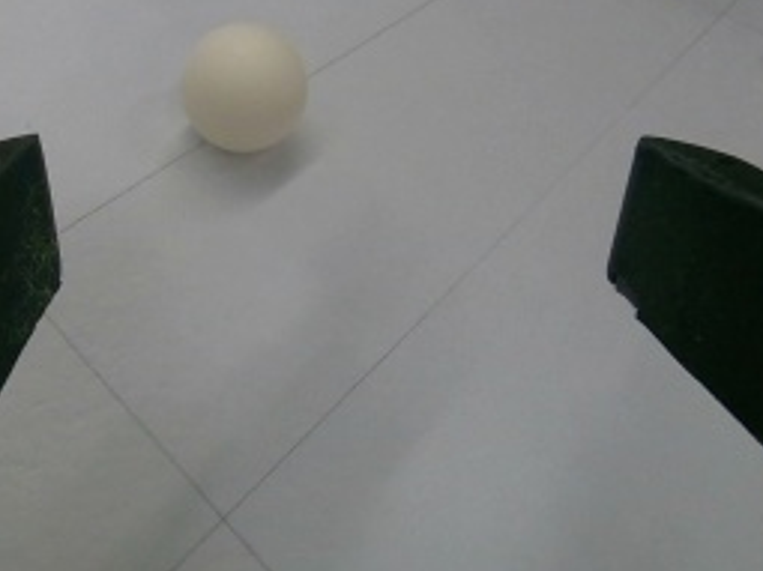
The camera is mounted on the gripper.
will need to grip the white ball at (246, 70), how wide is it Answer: It's about 3.7 cm across.
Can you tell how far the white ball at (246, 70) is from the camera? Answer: That's 18.9 cm.
